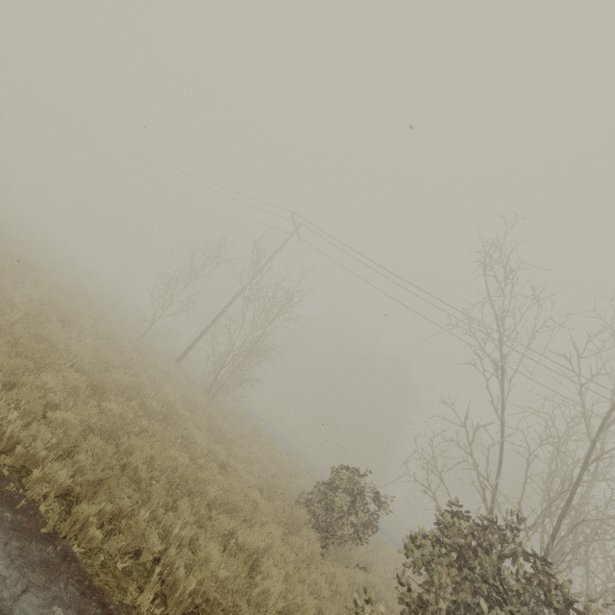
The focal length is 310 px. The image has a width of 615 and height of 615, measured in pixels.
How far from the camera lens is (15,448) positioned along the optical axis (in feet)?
13.7

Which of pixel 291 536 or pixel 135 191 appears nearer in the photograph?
pixel 291 536

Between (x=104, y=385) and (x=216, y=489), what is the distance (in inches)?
140

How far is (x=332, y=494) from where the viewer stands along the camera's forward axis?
9.18 metres

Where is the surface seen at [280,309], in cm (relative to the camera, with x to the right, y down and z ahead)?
(-153, 13, 1722)

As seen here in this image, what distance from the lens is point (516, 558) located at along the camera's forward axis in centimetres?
550

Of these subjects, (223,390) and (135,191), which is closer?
(223,390)

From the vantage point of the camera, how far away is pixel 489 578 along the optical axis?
593cm

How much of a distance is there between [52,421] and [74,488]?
170 cm

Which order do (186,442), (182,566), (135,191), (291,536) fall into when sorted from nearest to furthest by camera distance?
1. (182,566)
2. (291,536)
3. (186,442)
4. (135,191)

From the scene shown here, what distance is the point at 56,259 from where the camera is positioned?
20359 millimetres

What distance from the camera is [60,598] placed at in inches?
123

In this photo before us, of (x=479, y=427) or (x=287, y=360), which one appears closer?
(x=479, y=427)

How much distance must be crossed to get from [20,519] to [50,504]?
0.43m

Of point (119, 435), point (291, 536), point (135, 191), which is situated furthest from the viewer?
point (135, 191)

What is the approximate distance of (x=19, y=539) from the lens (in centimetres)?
334

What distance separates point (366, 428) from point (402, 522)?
9.85m
